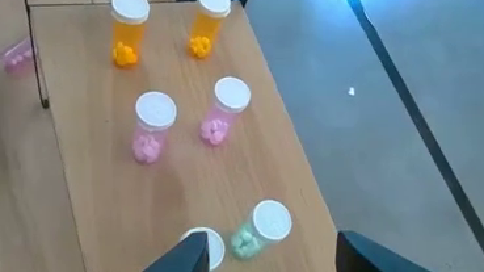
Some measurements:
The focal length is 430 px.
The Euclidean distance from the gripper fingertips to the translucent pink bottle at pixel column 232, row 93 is 21 cm.
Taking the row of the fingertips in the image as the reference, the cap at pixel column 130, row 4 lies above it.
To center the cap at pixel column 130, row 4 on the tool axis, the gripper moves 9 cm left and 6 cm up.
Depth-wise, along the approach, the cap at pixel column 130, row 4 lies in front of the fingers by 23 cm.
